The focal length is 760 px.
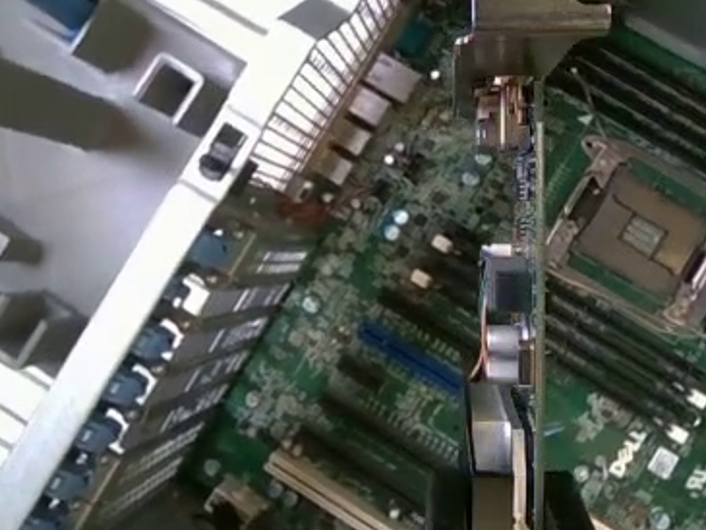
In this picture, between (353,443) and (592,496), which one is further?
(353,443)

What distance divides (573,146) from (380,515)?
0.21 metres

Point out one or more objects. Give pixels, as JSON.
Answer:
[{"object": "gpu", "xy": [507, 318]}]

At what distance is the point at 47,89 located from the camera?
38.7 cm

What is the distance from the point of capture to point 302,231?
0.37 meters

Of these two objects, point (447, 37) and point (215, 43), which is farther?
point (215, 43)

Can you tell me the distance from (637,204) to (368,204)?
141 mm

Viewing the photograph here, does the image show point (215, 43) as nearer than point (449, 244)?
No

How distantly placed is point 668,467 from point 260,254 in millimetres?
228

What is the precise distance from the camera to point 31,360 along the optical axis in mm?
425

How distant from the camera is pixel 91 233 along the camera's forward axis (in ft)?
1.48

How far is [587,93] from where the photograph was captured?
0.38 metres

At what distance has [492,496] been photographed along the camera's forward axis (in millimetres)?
124

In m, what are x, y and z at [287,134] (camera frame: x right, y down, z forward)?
(-0.026, -0.054, 0.315)

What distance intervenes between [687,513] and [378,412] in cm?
16.4

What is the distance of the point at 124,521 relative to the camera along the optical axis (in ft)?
1.20

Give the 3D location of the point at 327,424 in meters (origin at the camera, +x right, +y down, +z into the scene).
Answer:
(-0.012, 0.083, 0.410)

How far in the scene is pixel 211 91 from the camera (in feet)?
1.36
